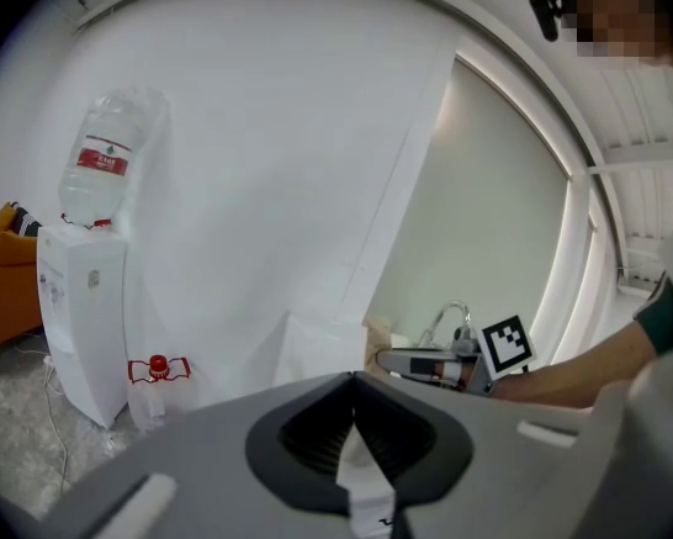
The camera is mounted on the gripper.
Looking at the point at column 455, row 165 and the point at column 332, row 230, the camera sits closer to the point at column 332, row 230.
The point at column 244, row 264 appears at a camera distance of 57.2 cm.
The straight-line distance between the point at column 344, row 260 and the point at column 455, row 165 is 77.4 cm.
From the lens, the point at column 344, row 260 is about 60.5 cm away.
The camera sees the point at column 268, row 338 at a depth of 60.6 cm.
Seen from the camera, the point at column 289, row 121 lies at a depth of 53.2 cm.
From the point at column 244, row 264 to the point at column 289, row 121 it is 50.1 cm.
